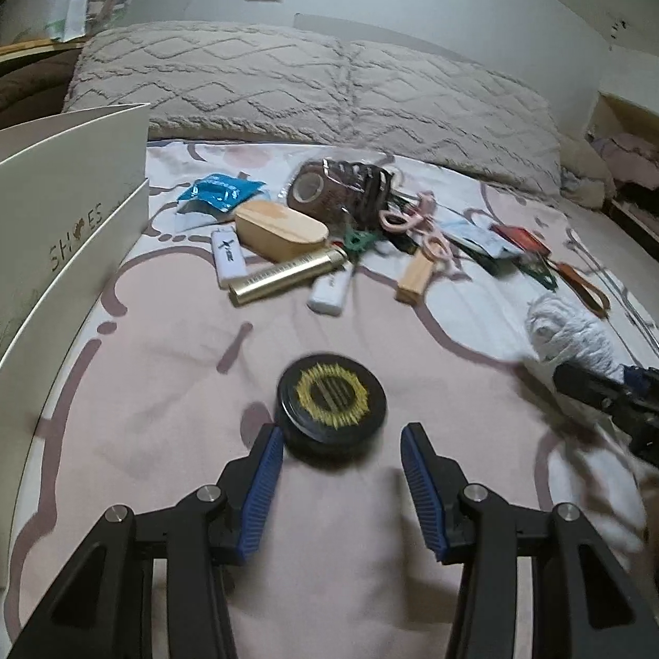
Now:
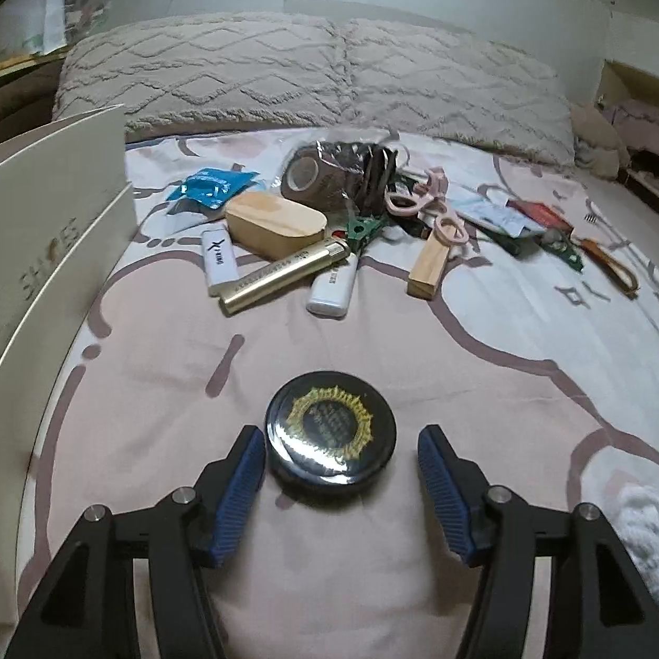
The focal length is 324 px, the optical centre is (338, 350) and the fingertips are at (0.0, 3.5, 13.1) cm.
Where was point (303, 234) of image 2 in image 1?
[307, 241]
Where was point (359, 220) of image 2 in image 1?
[355, 233]
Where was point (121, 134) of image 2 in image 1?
[145, 131]
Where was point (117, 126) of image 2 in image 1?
[142, 123]
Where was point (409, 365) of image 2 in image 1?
[396, 358]
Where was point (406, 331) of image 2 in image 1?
[394, 331]
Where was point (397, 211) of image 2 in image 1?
[390, 228]
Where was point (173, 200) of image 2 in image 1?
[183, 200]
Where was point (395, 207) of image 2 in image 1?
[388, 224]
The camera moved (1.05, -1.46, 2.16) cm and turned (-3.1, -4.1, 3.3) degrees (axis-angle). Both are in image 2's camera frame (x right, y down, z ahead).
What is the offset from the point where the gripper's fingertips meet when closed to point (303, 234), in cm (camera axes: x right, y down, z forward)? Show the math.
In image 1: (307, 241)
Lens distortion: small
With the camera's turn undone = (307, 241) rotated by (3.1, 4.1, -3.3) degrees = (323, 223)
Parallax in x = 323 - 303 = 20 px
Pixels from centre = 323 - 338 = -15 px
Depth = (focal length · move right - pixels from centre · move ahead) / parallax = (324 · 1.05 - (-15) · 2.16) / 20 = (340.2 - (-32.4)) / 20 = 372.6 / 20 = 18.6 cm
Right of the camera ≈ -2.1 cm
Down from the camera ≈ -7.0 cm
From the fingertips = (right, down, depth) - fingertips = (-2.1, -7.0, 18.6) - (0.0, 3.5, 13.1) = (-2.1, -10.5, 5.5) cm
Between the fingers? no
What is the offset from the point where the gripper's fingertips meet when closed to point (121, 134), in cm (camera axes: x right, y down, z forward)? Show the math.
In image 1: (145, 131)
Lens distortion: too large to triangulate
Estimated depth ≈ 15.9 cm
Right of the camera ≈ -16.3 cm
Down from the camera ≈ -16.1 cm
From the fingertips = (right, down, depth) - fingertips = (-16.3, -16.1, 15.9) - (0.0, 3.5, 13.1) = (-16.3, -19.6, 2.8) cm
Between the fingers? no
